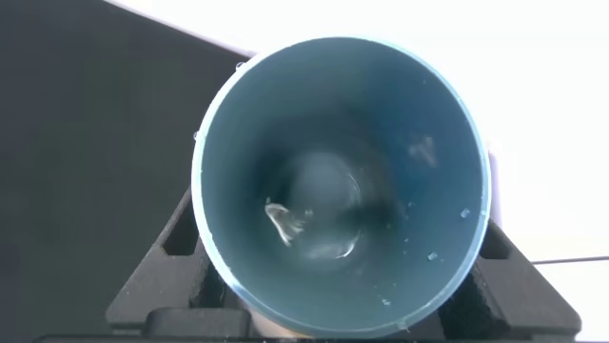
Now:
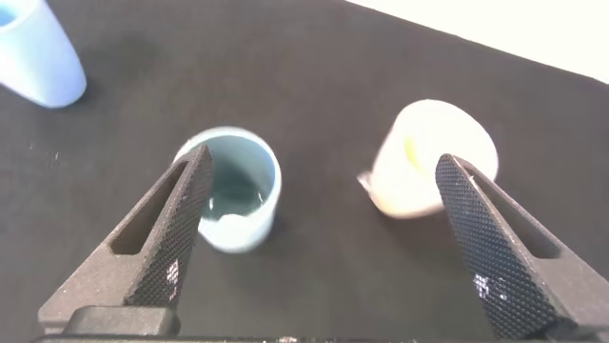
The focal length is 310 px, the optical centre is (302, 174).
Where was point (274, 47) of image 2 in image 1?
[137, 117]
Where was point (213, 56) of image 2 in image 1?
[51, 134]
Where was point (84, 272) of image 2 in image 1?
on the gripper
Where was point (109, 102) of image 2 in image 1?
out of view
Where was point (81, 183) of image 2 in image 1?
out of view
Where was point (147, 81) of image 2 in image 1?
out of view
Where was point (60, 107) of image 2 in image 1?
out of view
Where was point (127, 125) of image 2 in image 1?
out of view
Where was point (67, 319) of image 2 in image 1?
on the gripper
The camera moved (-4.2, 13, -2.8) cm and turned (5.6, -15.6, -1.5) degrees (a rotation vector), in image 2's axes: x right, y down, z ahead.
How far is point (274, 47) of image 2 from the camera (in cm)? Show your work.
In image 1: (137, 117)
Lens distortion: small
With the camera's turn undone = (137, 117) rotated by (-5.6, 15.6, 1.5) degrees = (236, 149)
Parallax in y = 149 - 47 = 102 px
Pixels from centre = 149 - 174 = -25 px
Depth = (focal length * move down - pixels from centre * move ahead) / parallax = (310 * 13 - (-25) * (-2.8)) / 102 = (4030 - 70) / 102 = 3960 / 102 = 38.8 cm
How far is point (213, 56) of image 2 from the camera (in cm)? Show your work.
In image 1: (51, 134)
Lens distortion: small
With the camera's turn undone = (51, 134) rotated by (-5.6, 15.6, 1.5) degrees = (170, 164)
Parallax in y = 164 - 56 = 108 px
Pixels from centre = 164 - 174 = -10 px
Depth = (focal length * move down - pixels from centre * move ahead) / parallax = (310 * 13 - (-10) * (-2.8)) / 108 = (4030 - 28) / 108 = 4002 / 108 = 37.1 cm
